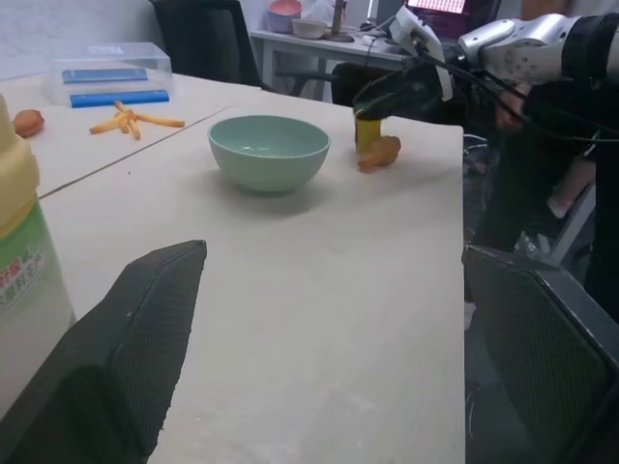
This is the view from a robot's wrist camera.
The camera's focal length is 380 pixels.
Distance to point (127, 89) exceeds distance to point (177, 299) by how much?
22.9 inches.
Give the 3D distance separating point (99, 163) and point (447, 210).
Somewhere around 15.9 inches.
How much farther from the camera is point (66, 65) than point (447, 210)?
7.8 inches, approximately.
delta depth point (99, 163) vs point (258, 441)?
The gap is 9.5 inches.
